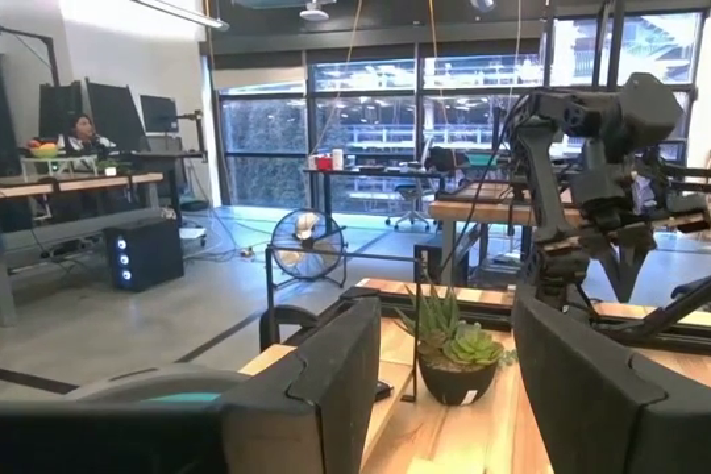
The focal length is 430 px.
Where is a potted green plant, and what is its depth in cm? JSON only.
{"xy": [458, 350], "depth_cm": 51.0}
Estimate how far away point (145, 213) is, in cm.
337.0
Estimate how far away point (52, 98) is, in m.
3.38
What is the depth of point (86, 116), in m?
3.29
